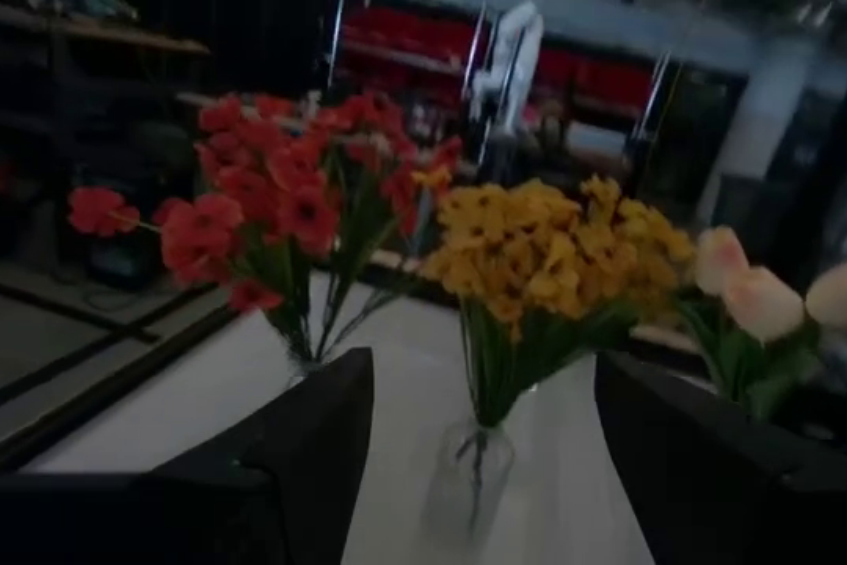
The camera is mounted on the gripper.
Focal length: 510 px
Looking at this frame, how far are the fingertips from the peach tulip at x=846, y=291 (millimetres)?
around 280 mm
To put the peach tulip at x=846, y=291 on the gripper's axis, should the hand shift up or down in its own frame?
down
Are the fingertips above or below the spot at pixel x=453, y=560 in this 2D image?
above
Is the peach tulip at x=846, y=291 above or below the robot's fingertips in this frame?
above
